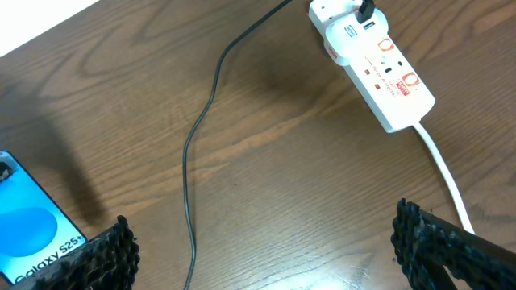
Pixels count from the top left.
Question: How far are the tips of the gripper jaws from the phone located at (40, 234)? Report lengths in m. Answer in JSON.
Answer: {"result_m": 0.32}

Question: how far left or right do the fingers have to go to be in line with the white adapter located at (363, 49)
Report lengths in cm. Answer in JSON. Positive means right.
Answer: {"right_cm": 12}

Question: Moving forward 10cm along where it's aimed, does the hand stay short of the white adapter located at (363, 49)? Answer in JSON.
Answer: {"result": true}

